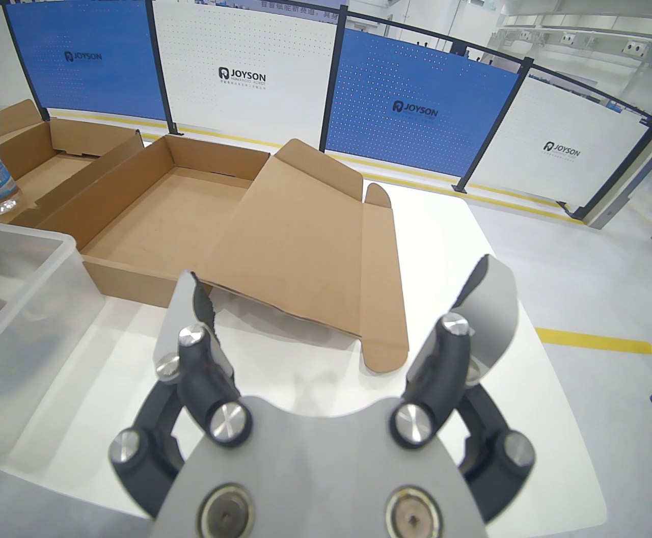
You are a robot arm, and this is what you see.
distance camera the point at (86, 59)
Tell me briefly. 191 cm or so.
Please estimate how far the point at (555, 47) lies from the point at (507, 121). Tell me briefly. 141 cm or so.
depth of the point at (491, 387)
Tell me briefly. Maybe 29 cm.
Estimate how far from the lens the point at (272, 141) is. Tell me briefly. Looks like 239 cm.
Which one is closer up, the point at (450, 247) or the point at (242, 51)? Answer in a sentence. It's the point at (450, 247).
How far does the point at (555, 47) lie from the point of view of this shot? Tell me briefly. 226 cm.
does the point at (507, 121) exceed 310 cm in distance from the camera no
The point at (272, 141) from the point at (491, 387), distance? Answer in a sentence. The distance is about 259 cm.
